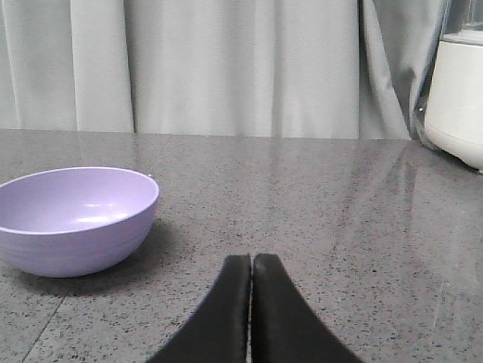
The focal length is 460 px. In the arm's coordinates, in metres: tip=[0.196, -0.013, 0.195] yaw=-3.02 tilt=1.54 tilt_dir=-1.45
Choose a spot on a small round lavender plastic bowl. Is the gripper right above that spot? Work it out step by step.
Small round lavender plastic bowl: at (63, 221)
Going straight down, the gripper lands: below the image
Offset right in the image: about -0.162 m
Offset up in the image: about 0.265 m
Image right, in the arm's axes = (cos(yaw), sin(yaw)) = (cos(-3.02), sin(-3.02)) = (-0.993, -0.121)
Image up, in the arm's axes = (-sin(yaw), cos(yaw)) = (0.121, -0.993)
Move = offset right * image right + offset up * image up = -0.162 * (-0.993, -0.121) + 0.265 * (0.121, -0.993) = (0.193, -0.244) m
Target = tip + move = (0.196, -0.013) + (0.193, -0.244) = (0.389, -0.257) m
Length of the move = sqrt(0.193^2 + (-0.244)^2) = 0.311 m
Lined up (within 0.02 m)? 0.311 >= 0.02, so no
